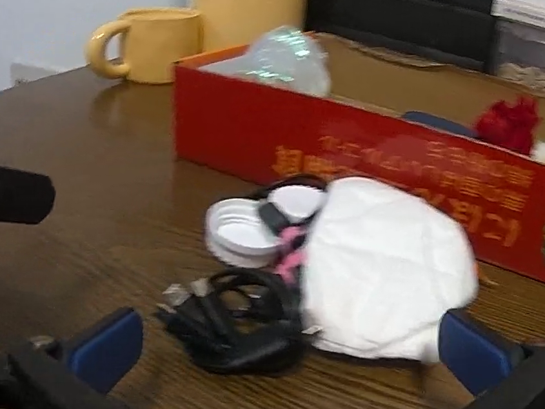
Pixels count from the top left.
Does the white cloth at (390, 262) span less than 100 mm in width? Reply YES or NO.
YES.
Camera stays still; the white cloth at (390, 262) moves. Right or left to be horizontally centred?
left
